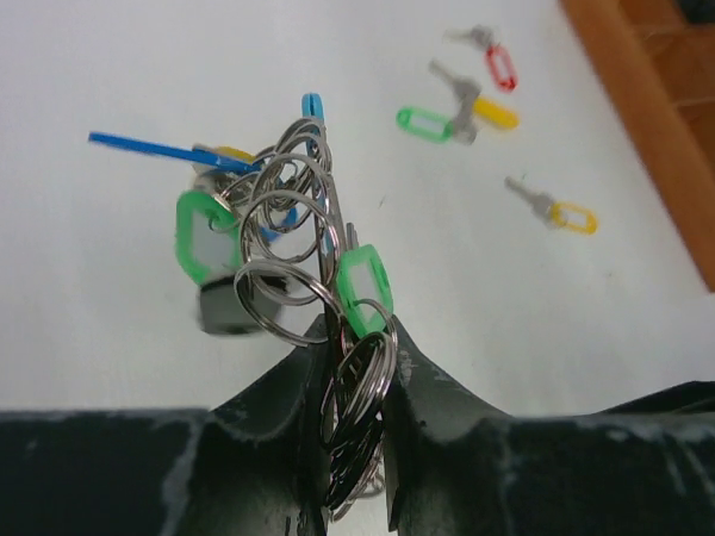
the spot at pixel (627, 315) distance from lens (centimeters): 38.5
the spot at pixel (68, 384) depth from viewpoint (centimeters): 25.8
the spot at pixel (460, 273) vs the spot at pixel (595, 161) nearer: spot at pixel (460, 273)
